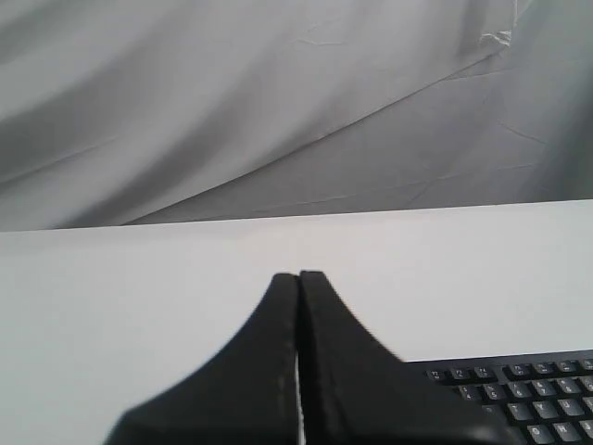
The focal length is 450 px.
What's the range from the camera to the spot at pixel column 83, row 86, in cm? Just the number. 68
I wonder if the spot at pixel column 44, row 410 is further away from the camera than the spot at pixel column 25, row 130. No.
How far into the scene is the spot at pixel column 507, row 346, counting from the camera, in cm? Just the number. 27
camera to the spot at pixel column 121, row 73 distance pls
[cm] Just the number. 67
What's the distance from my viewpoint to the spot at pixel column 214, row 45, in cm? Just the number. 65
